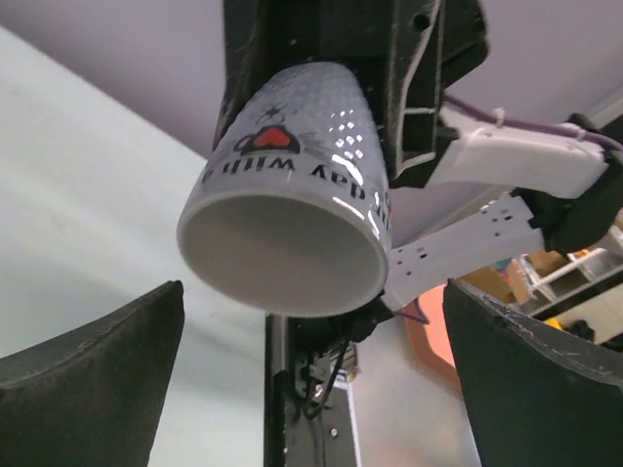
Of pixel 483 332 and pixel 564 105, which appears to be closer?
pixel 483 332

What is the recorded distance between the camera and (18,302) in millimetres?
386

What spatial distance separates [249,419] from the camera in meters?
0.488

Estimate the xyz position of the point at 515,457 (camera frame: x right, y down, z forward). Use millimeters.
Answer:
(44, 49, 95)

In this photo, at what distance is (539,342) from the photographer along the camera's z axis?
8.8 centimetres

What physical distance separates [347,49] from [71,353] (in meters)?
0.195

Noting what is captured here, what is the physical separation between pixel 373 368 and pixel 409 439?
0.385 feet

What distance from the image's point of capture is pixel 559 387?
7.7cm

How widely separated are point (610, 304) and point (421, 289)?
162.88 inches

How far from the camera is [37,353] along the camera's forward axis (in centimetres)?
8.6

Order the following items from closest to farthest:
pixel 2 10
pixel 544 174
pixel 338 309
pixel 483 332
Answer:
pixel 483 332, pixel 338 309, pixel 544 174, pixel 2 10

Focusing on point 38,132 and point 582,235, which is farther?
point 38,132

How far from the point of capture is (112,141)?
0.591 metres

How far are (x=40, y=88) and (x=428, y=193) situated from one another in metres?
0.640

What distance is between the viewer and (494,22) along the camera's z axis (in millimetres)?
660

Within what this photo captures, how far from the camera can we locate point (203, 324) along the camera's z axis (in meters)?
0.521

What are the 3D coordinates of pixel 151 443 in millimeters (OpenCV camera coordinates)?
(-44, 58, 121)

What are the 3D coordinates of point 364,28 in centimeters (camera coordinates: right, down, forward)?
(2.7, -10.5, 22.3)

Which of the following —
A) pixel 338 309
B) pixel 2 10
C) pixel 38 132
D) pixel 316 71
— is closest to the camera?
pixel 338 309

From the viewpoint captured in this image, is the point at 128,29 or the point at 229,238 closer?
the point at 229,238

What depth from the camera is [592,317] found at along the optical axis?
386.3 cm

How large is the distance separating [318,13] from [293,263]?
0.144 metres

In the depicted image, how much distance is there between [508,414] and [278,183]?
81 mm
